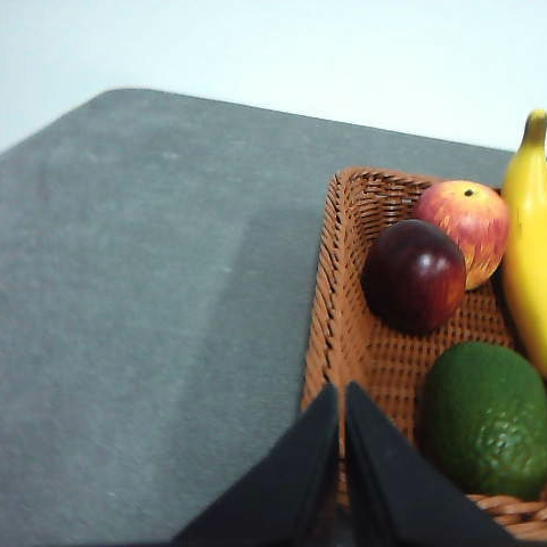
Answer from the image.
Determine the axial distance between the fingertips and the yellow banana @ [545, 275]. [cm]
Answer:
Around 20.6 centimeters
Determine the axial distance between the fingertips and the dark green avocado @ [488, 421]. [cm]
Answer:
Around 7.2 centimeters
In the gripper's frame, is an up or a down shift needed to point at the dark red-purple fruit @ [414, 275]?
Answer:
Down
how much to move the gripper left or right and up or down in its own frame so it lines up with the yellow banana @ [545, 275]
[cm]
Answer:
12.9 centimeters right, 4.6 centimeters down
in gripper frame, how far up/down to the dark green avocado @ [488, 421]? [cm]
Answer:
5.9 centimeters down
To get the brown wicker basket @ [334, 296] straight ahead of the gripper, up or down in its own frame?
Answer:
Down
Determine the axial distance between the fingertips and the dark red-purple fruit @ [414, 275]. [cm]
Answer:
Around 17.2 centimeters
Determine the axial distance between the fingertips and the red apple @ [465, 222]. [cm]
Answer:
Around 22.3 centimeters
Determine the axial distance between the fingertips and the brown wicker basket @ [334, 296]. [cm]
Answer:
Around 12.9 centimeters
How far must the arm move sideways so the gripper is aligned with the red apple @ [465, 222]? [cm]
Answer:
7.9 centimeters right
